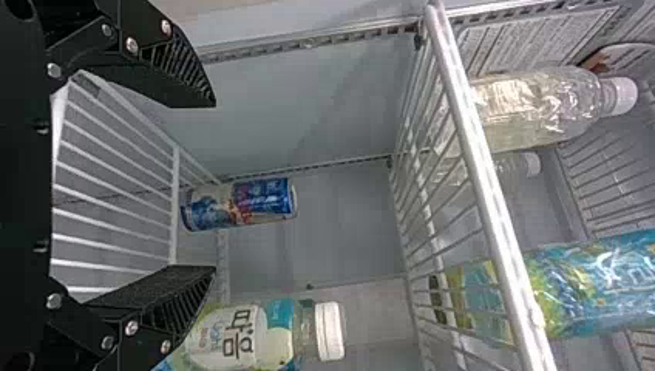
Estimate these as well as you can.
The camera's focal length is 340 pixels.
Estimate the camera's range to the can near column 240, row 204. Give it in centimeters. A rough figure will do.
Somewhere near 39 centimeters.
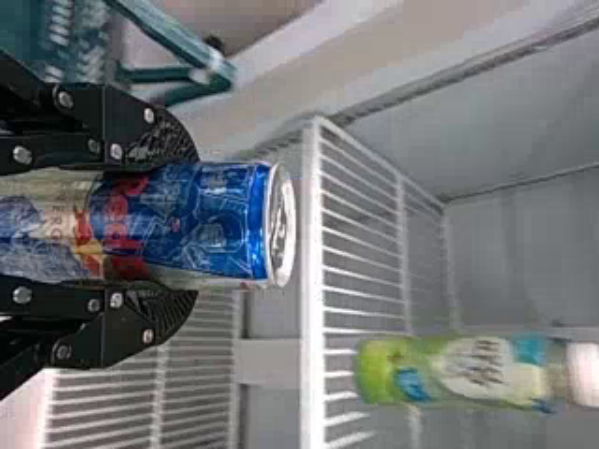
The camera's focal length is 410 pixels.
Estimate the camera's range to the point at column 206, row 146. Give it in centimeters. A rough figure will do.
Somewhere near 44 centimeters.
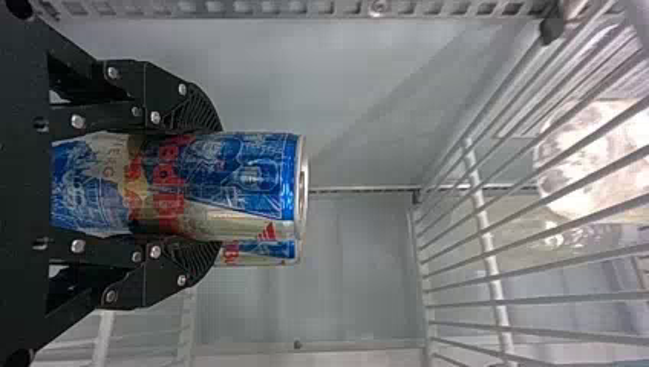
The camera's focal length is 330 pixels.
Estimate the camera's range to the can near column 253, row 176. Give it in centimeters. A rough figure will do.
Somewhere near 14 centimeters.
